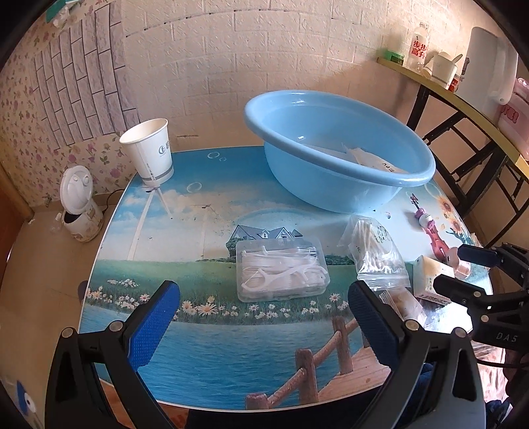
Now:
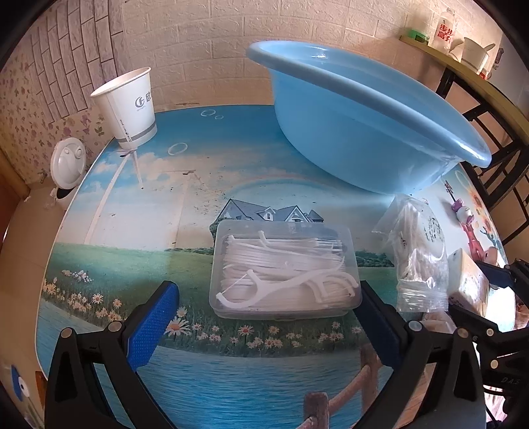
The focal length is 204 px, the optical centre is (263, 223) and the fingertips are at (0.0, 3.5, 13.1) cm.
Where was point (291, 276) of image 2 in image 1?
[284, 270]
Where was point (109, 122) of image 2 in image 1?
[136, 164]
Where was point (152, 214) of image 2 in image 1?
[183, 237]
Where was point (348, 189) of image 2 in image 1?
[321, 212]
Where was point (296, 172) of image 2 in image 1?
[283, 202]
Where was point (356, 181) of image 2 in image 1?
[326, 207]
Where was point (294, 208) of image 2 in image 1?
[281, 228]
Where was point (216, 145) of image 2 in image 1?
[224, 184]
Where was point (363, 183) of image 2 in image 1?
[331, 207]
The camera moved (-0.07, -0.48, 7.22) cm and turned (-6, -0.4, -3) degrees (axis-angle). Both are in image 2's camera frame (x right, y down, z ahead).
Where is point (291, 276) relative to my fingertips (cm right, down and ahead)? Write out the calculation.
Match in image 1: (284, 270)
Lens distortion: small
Corrected for the turn = (284, 270) rotated by (6, 0.4, 3) degrees = (283, 249)
Shift in y = 249 - 276 = -27 px
Pixels from centre = 249 - 223 = 26 px
Depth = (focal length * move down - pixels from centre * move ahead) / shift = (204 * (-0.48) - 26 * 7.22) / (-27) = (-97.92 - 187.72) / (-27) = -285.64 / (-27) = 10.6 cm
Right of the camera = (x - centre x) * depth / focal length = (291 - 263) * 10.6 / 204 = 1.5 cm
Down from the camera = (y - centre y) * depth / focal length = (276 - 223) * 10.6 / 204 = 2.8 cm
Offset = (right, down, depth) - fingertips = (1.5, 2.8, 10.6) - (0.0, 3.5, 13.1) = (1.5, -0.7, -2.5) cm
Would the fingertips close on that exact spot? maybe
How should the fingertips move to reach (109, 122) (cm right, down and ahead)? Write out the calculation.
Match in image 1: (136, 164)
Lens distortion: too large to triangulate
Estimated depth: about 15.3 cm
Right of the camera: about -16.9 cm
Down from the camera: about -11.1 cm
Offset = (right, down, depth) - fingertips = (-16.9, -11.1, 15.3) - (0.0, 3.5, 13.1) = (-16.9, -14.6, 2.2) cm
Would the fingertips close on that exact spot? no
